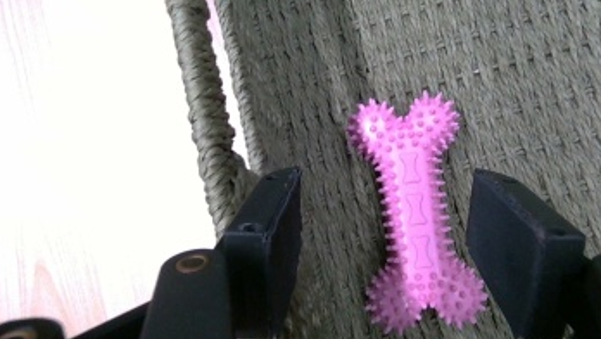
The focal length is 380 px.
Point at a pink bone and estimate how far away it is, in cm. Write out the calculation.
Position in the image: (415, 215)
Endpoints: (405, 115), (427, 306)
Apparent size = √((427 - 405)² + (306 - 115)²) = 192 px
Real size ≈ 9.4 cm
Distance = focal length · real size / apparent size = 380 · 9.4 / 192 = 18.6 cm
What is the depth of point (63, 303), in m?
0.230
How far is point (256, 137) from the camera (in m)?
0.153
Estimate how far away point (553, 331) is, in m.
0.074
